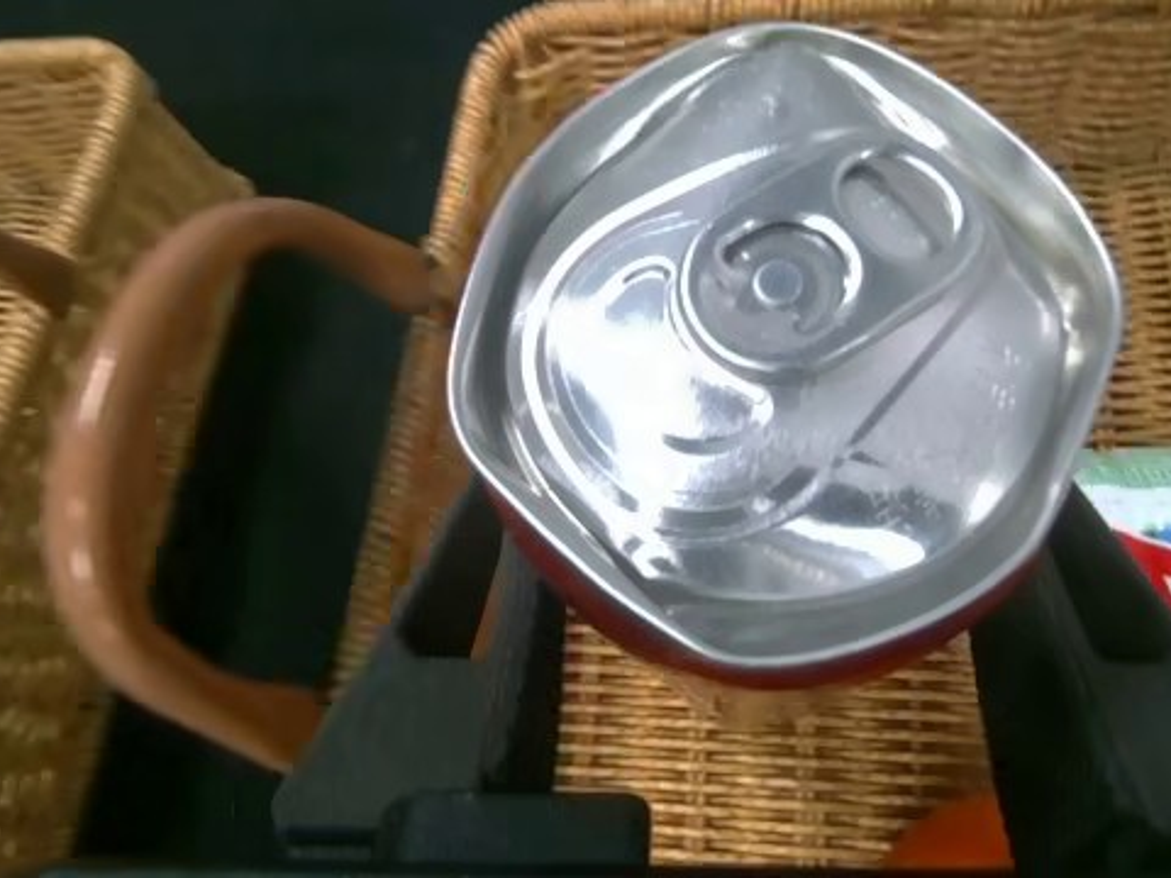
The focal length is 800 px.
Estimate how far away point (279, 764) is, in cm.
14.5
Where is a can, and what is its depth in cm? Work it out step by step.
Location: (786, 332)
Opposite edges: (541, 146), (1020, 572)
Span in pixels = sqrt((1020 - 541)^2 + (572 - 146)^2) = 641 px
Real span: about 7.3 cm
Depth = focal length * real span / span in pixels = 800 * 7.3 / 641 = 9.1 cm
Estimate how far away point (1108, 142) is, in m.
0.260
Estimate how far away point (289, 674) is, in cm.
23.5
